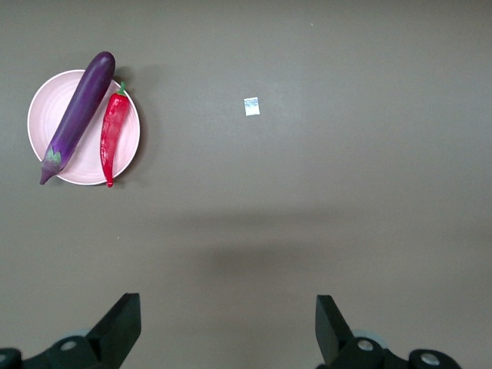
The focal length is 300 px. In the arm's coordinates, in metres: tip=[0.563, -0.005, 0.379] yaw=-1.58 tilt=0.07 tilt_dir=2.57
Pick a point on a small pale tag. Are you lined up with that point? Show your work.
Small pale tag: pixel (251, 106)
Spot straight below the gripper: (250, 191)
Offset right in the image ≈ 0.005 m
Offset up in the image ≈ 0.152 m
Image right, in the arm's axes = (cos(yaw), sin(yaw)) = (cos(-1.58), sin(-1.58)) = (-0.009, -1.000)
Image up, in the arm's axes = (-sin(yaw), cos(yaw)) = (1.000, -0.009)
Move = offset right × image right + offset up × image up = 0.005 × (-0.009, -1.000) + 0.152 × (1.000, -0.009) = (0.152, -0.006) m
Target = tip + move = (0.563, -0.005) + (0.152, -0.006) = (0.715, -0.011) m
Length of the move = √(0.152² + (-0.006)²) = 0.152 m
Lined up (within 0.02 m)? 0.152 ≥ 0.02, so no
